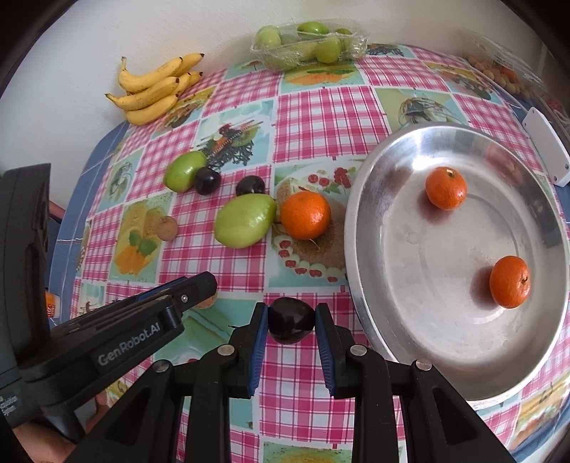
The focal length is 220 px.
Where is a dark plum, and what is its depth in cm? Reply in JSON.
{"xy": [291, 321], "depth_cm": 11.0}
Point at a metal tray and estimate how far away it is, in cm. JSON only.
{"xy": [367, 285], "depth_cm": 12.9}
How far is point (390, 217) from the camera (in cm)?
16.0
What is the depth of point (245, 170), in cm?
21.5
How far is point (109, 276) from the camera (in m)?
0.234
